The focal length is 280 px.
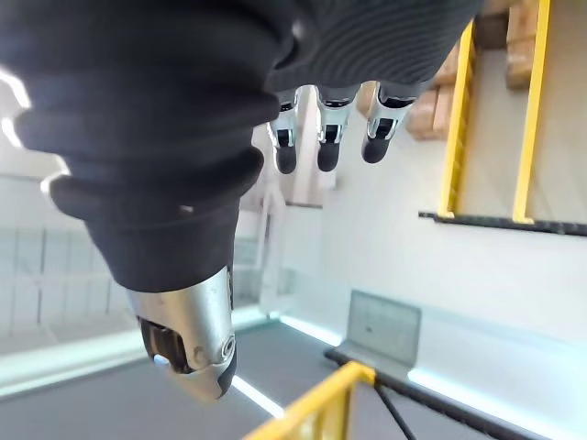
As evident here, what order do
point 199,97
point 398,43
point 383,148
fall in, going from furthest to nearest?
point 383,148, point 398,43, point 199,97

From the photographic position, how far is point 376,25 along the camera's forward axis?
0.06 m

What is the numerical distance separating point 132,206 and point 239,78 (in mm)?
32

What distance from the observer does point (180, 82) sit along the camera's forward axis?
4.7cm

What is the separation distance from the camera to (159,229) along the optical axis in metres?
0.06

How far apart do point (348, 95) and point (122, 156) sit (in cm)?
11.0

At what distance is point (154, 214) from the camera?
54 millimetres

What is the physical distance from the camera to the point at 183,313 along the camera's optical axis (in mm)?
69

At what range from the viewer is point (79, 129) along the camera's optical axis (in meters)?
0.05

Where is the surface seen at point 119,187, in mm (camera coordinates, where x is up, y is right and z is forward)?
(8, -32, 52)

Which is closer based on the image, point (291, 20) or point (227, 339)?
point (291, 20)

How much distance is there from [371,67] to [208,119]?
53mm

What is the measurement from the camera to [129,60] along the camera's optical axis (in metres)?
0.04

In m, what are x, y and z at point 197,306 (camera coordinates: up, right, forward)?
(-0.019, -0.022, 0.069)

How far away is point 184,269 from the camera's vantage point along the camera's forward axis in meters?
0.06

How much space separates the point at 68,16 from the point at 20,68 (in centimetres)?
1.3

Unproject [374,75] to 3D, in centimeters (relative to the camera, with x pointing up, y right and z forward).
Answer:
(4.5, 2.6, 8.1)

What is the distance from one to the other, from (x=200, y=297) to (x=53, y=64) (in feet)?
0.17

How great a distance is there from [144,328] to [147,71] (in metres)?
0.06

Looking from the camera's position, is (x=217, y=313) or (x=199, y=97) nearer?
(x=199, y=97)

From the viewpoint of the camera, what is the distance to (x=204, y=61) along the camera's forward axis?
0.155 feet

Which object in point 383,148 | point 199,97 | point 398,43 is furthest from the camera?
point 383,148
